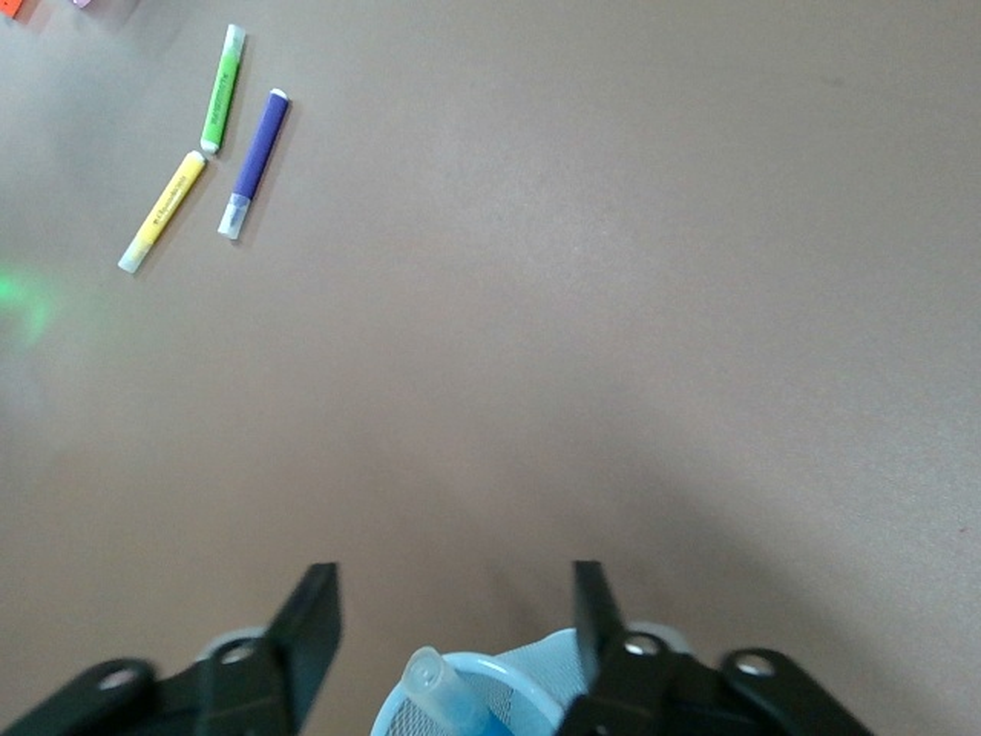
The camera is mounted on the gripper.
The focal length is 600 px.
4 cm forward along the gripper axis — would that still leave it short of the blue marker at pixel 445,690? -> no
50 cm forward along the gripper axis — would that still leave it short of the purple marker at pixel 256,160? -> no
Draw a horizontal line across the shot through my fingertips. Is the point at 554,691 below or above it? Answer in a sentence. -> The point at 554,691 appears below the fingertips in the shot.
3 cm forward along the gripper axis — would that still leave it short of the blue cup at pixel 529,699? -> no
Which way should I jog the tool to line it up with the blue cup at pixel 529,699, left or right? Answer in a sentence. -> In this image, the blue cup at pixel 529,699 sits on the gripper's right.
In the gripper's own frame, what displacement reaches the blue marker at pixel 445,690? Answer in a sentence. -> Move 0.5 cm to the left, 4.4 cm down and 1.8 cm forward.
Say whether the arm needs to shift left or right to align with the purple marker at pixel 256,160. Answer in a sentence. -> Relative to the end effector, the purple marker at pixel 256,160 falls on the left.
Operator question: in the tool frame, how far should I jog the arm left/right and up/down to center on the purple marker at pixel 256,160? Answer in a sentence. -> The gripper should go 18.5 cm to the left and 19.6 cm up.
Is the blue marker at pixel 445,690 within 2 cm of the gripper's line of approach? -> no
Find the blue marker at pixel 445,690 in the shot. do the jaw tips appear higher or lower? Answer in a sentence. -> The jaw tips are higher in the shot.
